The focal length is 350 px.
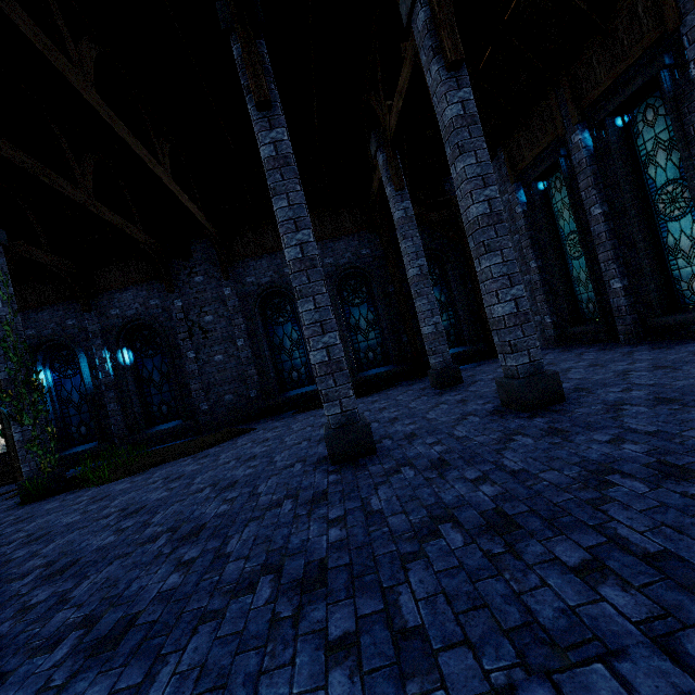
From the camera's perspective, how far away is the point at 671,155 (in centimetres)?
732

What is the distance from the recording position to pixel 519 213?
39.0ft

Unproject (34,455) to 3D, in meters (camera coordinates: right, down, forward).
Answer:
(-7.85, 2.71, 8.71)

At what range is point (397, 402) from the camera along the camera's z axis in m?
9.08

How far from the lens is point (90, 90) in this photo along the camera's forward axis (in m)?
5.84

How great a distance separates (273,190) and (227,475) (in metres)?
4.87

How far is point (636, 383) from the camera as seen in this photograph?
17.7 feet

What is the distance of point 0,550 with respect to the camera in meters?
5.25

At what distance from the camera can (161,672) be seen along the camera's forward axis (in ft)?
6.86

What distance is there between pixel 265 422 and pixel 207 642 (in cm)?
950

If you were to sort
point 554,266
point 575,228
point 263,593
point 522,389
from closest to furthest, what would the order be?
point 263,593 → point 522,389 → point 575,228 → point 554,266

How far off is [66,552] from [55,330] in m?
11.1

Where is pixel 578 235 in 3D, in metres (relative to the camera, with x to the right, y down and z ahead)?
(6.53, -3.18, 9.83)

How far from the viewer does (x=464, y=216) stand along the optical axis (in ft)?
19.2

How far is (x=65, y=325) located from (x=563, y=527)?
51.0 feet

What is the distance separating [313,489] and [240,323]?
31.0ft

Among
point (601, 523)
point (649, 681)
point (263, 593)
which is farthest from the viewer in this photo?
point (263, 593)

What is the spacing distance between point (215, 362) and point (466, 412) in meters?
9.55

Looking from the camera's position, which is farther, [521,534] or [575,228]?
[575,228]

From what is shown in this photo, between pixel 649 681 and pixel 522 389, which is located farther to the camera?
pixel 522 389

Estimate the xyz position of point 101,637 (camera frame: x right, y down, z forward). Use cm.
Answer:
(-181, 214, 256)

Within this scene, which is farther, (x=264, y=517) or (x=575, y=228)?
(x=575, y=228)

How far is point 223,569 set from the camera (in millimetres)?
3074
